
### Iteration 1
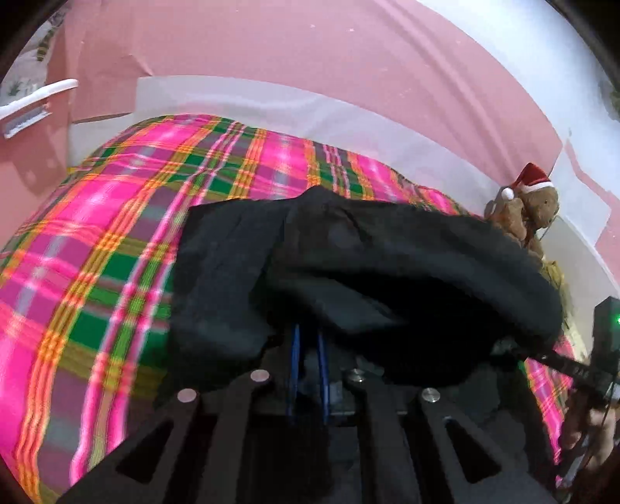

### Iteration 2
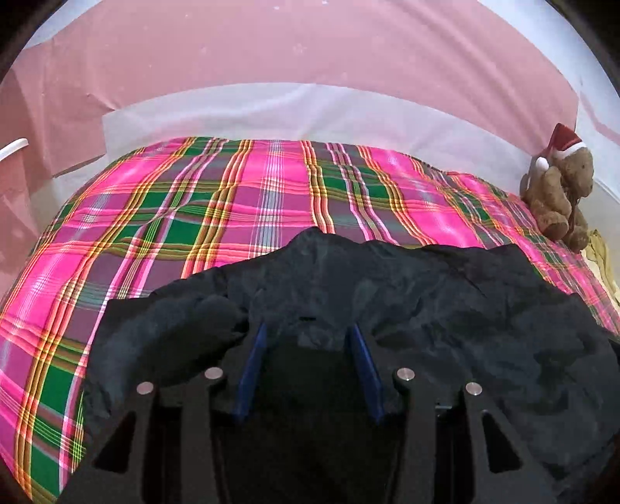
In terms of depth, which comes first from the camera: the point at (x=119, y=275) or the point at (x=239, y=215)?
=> point at (x=119, y=275)
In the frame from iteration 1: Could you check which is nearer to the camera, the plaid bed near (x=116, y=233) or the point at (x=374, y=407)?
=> point at (x=374, y=407)
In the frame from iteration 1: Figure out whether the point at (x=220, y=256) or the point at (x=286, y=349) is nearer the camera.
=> point at (x=286, y=349)
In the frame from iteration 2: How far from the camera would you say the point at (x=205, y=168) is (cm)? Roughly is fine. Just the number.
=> 34
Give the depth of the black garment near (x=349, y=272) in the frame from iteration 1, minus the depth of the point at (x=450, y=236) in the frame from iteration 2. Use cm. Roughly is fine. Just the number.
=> -20
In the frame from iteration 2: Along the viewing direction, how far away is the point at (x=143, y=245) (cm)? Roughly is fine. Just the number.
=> 21
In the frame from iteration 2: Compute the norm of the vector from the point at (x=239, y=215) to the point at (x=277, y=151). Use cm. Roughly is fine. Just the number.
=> 24
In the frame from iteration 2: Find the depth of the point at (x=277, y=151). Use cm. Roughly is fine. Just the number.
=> 43
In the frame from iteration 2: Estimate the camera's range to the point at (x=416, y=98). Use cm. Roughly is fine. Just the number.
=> 44
